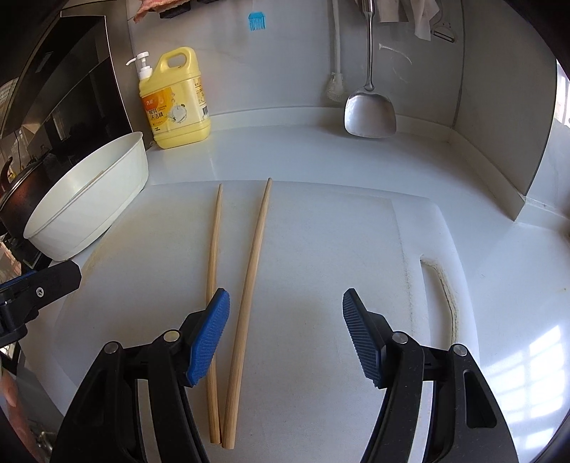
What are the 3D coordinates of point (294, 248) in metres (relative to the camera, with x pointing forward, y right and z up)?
(0.174, 0.007, -0.004)

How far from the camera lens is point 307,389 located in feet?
0.339

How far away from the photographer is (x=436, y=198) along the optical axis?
22.2 centimetres

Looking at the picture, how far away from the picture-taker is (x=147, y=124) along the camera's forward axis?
0.424 meters

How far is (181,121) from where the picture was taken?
35.9 centimetres

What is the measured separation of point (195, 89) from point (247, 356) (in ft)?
1.458

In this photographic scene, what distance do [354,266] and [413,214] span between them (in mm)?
94

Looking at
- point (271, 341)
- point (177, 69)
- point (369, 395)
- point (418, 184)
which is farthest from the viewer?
point (177, 69)

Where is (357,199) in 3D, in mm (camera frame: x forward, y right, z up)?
(210, 71, 44)

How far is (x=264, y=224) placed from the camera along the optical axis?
0.629 feet

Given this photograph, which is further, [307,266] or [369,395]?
[307,266]

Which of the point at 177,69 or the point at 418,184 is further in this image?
the point at 177,69

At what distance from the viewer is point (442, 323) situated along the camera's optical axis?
0.391 ft

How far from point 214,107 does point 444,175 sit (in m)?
0.476

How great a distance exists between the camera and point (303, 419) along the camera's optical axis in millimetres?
91

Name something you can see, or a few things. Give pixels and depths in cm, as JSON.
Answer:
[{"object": "white cutting board", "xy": [321, 249], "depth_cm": 17.1}]

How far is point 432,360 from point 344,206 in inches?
6.41

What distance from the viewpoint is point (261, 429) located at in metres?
0.088
